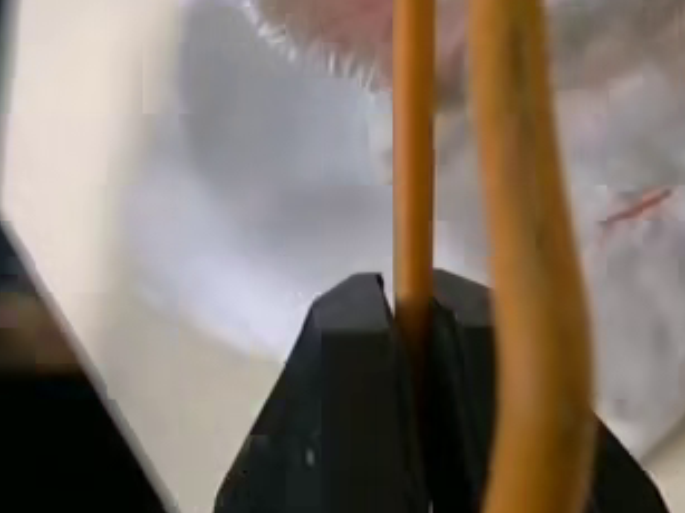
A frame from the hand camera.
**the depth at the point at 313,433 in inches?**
Approx. 2.6 in

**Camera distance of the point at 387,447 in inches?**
Approx. 2.5 in

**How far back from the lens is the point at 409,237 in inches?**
Approx. 3.2 in

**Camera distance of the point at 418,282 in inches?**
Approx. 3.1 in

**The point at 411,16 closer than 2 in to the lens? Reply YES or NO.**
NO

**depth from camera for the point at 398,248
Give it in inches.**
Approx. 3.2 in

